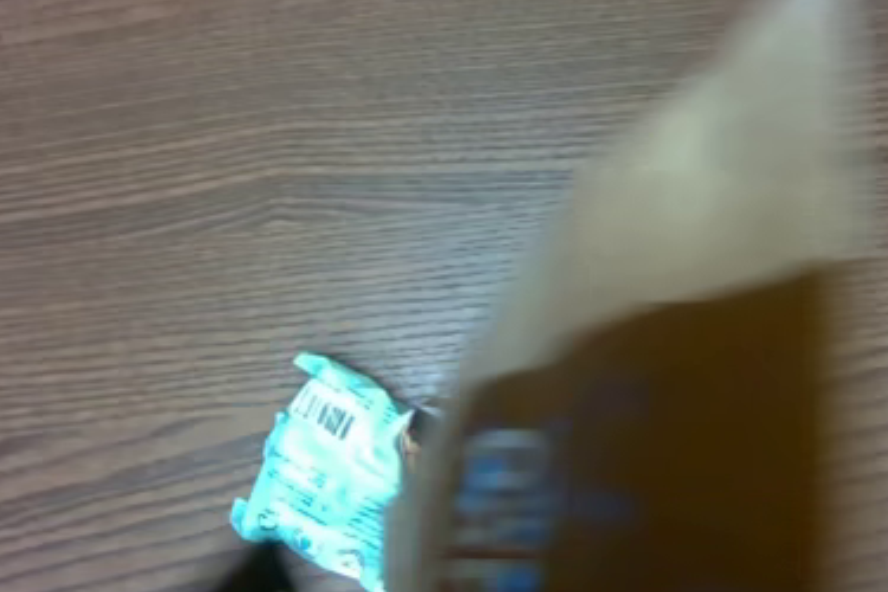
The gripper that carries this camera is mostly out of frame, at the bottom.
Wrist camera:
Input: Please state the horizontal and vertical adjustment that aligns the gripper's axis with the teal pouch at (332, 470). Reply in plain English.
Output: To line the gripper up with the teal pouch at (332, 470) in its own frame, it should move 2.5 inches to the left and 4.8 inches down.
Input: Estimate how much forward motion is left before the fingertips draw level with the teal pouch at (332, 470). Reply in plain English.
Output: Approx. 7.0 inches.
